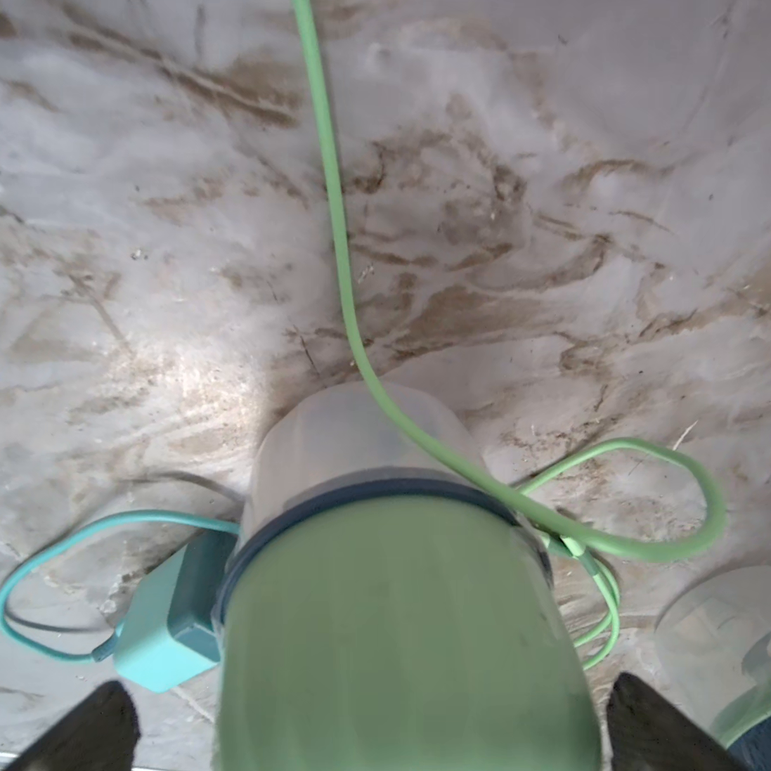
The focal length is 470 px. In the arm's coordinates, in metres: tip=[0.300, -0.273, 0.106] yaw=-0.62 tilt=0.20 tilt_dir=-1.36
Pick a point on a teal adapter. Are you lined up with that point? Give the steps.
Teal adapter: at (164, 629)
Spot straight below the gripper: (332, 429)
Gap right in the image ≈ -0.062 m
Gap up in the image ≈ -0.047 m
Image right, in the arm's axes = (cos(yaw), sin(yaw)) = (cos(-0.62), sin(-0.62)) = (0.814, -0.581)
Image up, in the arm's axes = (-sin(yaw), cos(yaw)) = (0.581, 0.814)
Move = gap right × image right + gap up × image up = -0.062 × (0.814, -0.581) + (-0.047) × (0.581, 0.814) = (-0.078, -0.002) m
New position = tip + move = (0.300, -0.273) + (-0.078, -0.002) = (0.222, -0.275) m
Distance to move = √((-0.078)² + (-0.002)²) = 0.078 m
Lined up (within 0.02 m)? 0.078 ≥ 0.02, so no
